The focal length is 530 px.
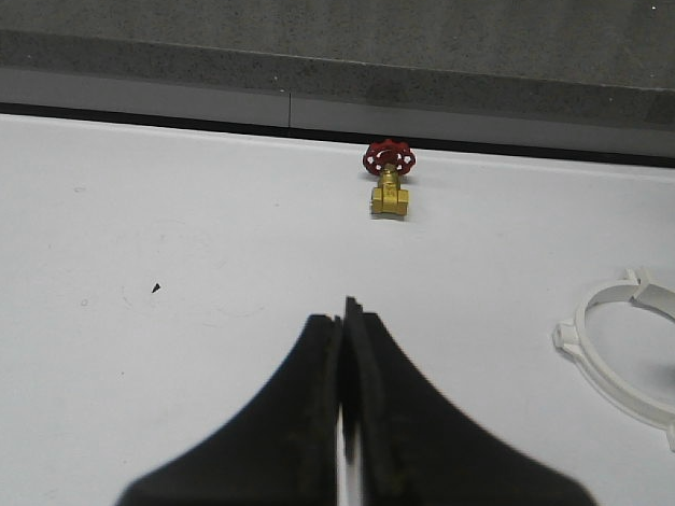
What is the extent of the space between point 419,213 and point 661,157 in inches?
12.00

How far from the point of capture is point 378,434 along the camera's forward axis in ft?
0.24

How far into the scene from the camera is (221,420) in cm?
34.8

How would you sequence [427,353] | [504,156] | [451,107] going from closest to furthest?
1. [427,353]
2. [451,107]
3. [504,156]

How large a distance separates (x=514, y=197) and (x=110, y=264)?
1.263 feet

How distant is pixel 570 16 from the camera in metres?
0.65

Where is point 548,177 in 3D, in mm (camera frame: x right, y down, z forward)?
(228, -82, 567)

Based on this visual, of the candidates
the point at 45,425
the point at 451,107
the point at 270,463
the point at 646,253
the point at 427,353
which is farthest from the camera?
the point at 451,107

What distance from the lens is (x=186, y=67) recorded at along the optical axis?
53.1 centimetres

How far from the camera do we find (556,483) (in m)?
0.06

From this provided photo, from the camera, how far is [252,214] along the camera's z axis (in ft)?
1.61

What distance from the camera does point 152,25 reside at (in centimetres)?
54.3

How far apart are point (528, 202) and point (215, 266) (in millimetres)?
314

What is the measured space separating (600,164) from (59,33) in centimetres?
58.4

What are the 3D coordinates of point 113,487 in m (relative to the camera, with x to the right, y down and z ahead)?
(-0.129, 0.135, 0.316)

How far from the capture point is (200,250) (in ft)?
1.49

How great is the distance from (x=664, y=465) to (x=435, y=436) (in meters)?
0.36

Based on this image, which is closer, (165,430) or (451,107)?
(165,430)

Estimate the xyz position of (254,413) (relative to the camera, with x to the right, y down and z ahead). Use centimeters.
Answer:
(-1.2, 2.4, 8.0)

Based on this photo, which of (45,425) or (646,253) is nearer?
(45,425)

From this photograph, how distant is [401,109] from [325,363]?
1.620ft

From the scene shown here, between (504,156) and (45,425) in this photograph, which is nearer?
(45,425)

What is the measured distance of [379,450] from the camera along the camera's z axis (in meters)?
0.07
